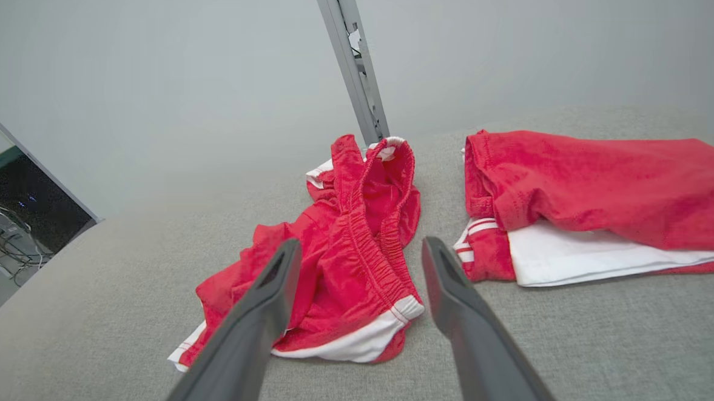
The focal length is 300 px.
> farther from camera: the point at (47, 340) than the point at (661, 98)?
No.
> farther from camera: the point at (191, 28) than the point at (426, 360)?
Yes.
> farther from camera: the point at (654, 299) than the point at (466, 155)?
No.
> Estimate how far from the lens the point at (338, 87) is. Use cm. No need to be exact. Leave out the unit.
69
> How far are the point at (661, 98) and the point at (47, 340) from each other? Use cm. No need to be exact. Leave out the unit.
113
> Roughly how far is the point at (426, 360) from the point at (191, 28) in the actual scene? Use cm. No need to be exact. Leave out the unit.
77
